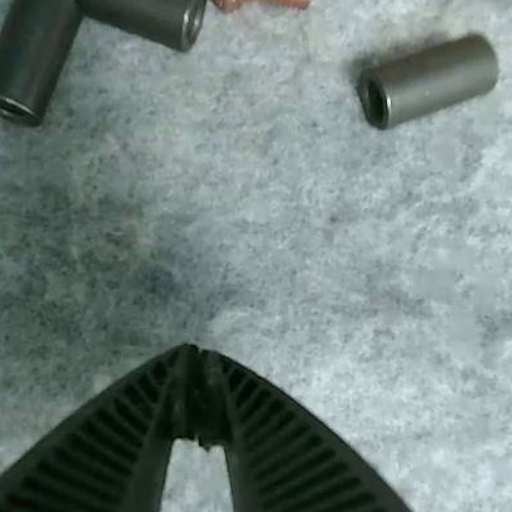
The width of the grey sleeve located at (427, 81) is 1.8 cm.
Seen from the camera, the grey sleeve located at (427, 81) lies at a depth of 15.7 cm.
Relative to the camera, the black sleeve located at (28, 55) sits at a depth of 15.2 cm.
